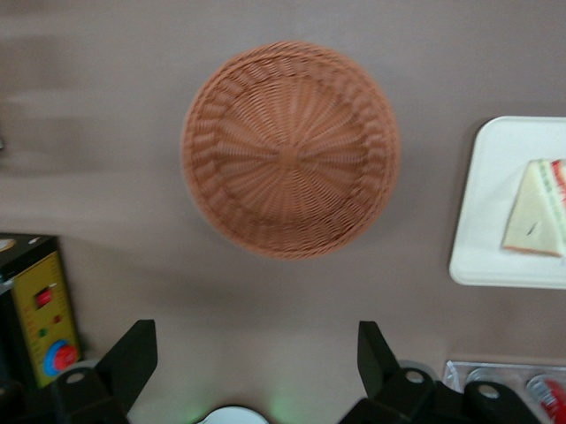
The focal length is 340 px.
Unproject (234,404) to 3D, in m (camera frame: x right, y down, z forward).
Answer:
(-0.104, 0.384, 0.698)

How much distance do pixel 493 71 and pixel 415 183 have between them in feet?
0.583

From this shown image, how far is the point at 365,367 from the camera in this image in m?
0.133

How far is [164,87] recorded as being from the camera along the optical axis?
49.3 centimetres

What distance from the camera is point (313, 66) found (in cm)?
43.7

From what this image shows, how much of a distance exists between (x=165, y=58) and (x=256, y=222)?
26.8 centimetres

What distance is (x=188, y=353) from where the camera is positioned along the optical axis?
0.660 meters

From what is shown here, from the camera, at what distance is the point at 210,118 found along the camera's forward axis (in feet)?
1.555

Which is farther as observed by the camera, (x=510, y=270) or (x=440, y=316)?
(x=440, y=316)

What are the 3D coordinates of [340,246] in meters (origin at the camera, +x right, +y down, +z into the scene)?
(0.081, 0.043, 0.499)

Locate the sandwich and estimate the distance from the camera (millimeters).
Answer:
(534, 212), 519 millimeters

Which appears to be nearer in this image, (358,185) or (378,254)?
(358,185)

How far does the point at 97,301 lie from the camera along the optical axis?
63.1 centimetres

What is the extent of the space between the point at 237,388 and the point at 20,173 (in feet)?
1.794

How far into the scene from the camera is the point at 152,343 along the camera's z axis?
0.478 feet

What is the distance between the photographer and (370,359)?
0.407 feet

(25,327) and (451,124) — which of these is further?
(25,327)

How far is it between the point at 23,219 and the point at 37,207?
39 mm

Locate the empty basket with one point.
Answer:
[292,150]
